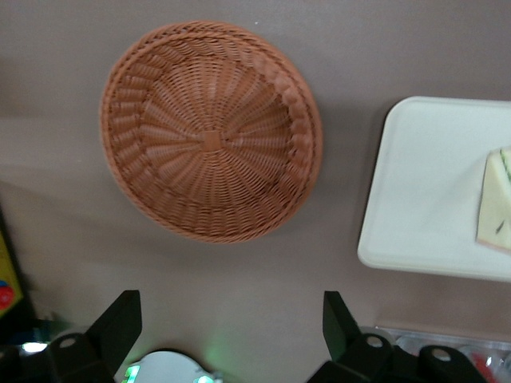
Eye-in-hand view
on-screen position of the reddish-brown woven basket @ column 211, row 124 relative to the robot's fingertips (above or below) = Above.
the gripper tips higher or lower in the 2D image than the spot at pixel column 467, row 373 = Higher.
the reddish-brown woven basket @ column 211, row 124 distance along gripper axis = 29.1 centimetres.
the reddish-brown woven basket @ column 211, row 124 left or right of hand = Left.
